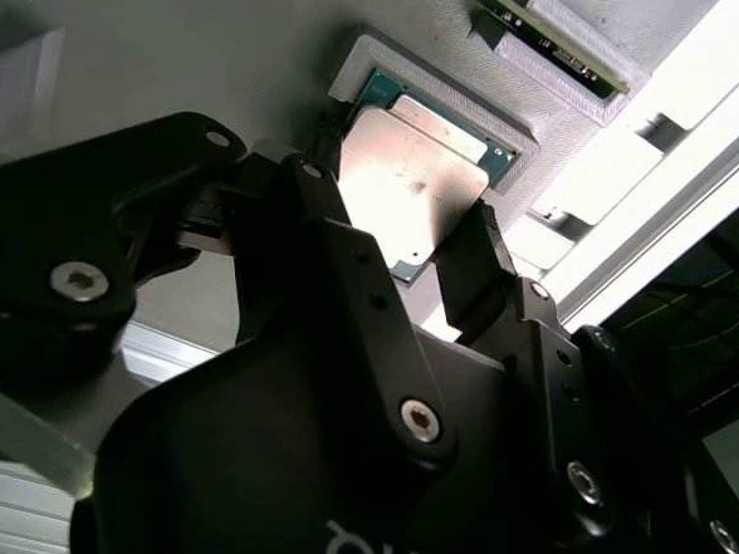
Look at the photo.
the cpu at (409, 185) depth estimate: 5.8 inches
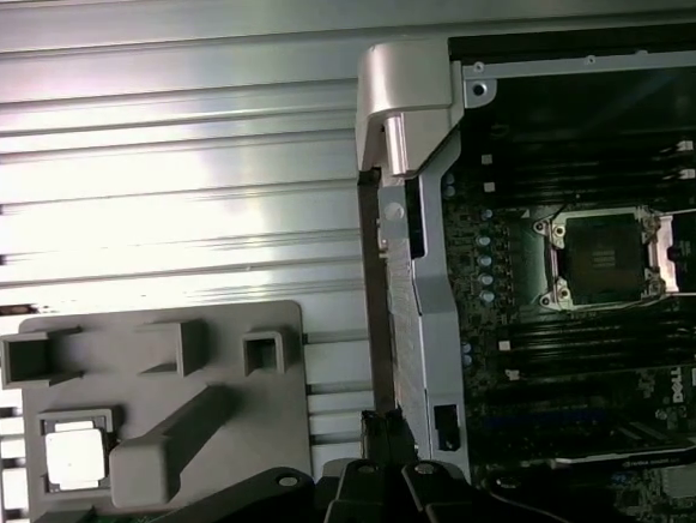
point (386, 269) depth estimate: 13.6 inches
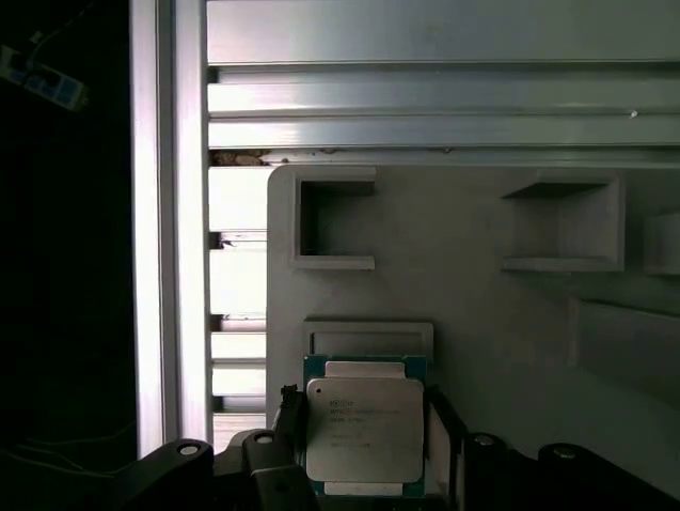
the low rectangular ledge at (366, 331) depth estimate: 7.3 inches
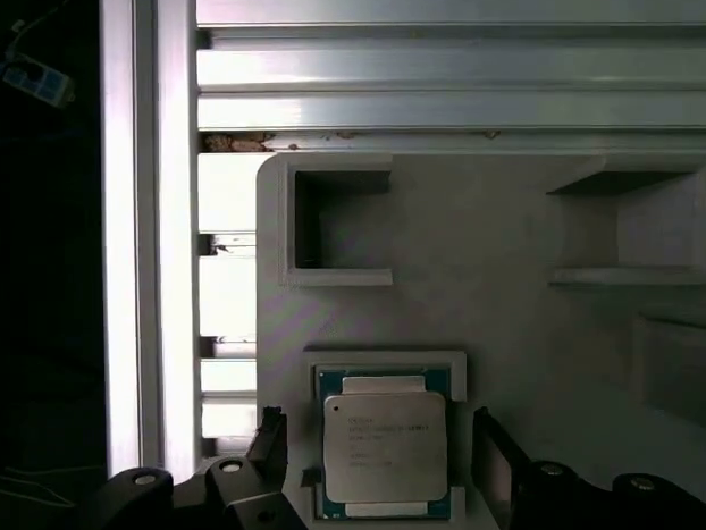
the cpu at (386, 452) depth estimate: 6.0 inches
